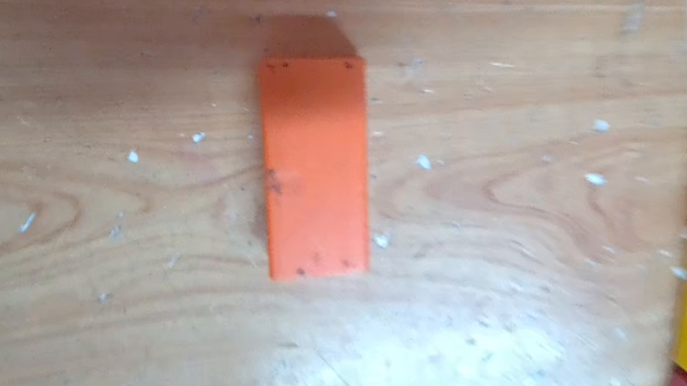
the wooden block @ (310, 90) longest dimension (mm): 60
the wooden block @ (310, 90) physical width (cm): 2.9
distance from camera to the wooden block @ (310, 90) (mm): 143
